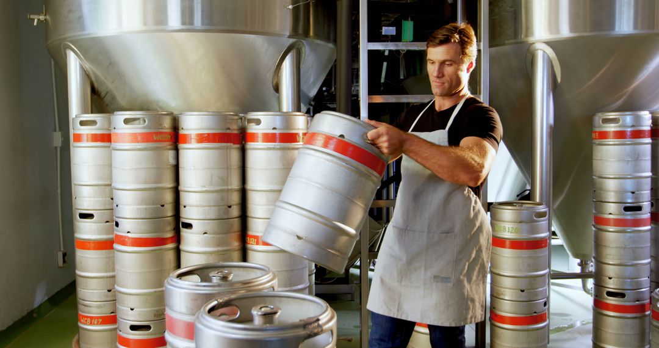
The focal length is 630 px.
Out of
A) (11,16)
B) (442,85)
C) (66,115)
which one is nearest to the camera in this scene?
(442,85)

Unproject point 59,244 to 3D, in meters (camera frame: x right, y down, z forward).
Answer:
(-2.02, 0.53, 4.72)

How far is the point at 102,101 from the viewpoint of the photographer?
374 cm

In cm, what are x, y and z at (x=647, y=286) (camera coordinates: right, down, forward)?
(185, 65, 367)

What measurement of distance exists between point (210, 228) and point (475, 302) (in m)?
1.35

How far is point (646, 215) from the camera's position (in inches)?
143

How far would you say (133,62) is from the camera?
347cm

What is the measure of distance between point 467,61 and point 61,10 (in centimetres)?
251

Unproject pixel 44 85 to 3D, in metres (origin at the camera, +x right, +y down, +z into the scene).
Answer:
(-2.03, -0.63, 4.50)

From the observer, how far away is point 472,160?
1939 mm

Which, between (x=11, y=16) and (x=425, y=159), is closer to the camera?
(x=425, y=159)

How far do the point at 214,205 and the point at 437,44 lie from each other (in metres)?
1.37

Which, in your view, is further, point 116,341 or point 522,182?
point 522,182

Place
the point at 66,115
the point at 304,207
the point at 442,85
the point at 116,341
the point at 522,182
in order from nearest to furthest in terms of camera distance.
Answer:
the point at 304,207 < the point at 442,85 < the point at 116,341 < the point at 66,115 < the point at 522,182

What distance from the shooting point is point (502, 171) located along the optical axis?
5.69 meters

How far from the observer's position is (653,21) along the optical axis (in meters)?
3.59

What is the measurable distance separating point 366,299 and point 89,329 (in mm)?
1475

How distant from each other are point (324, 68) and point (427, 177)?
219cm

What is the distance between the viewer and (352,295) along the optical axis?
468 cm

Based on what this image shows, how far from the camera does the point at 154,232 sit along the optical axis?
9.86 feet

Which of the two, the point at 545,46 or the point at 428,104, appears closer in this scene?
the point at 428,104

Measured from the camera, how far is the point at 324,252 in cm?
178

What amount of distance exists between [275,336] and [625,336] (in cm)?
302
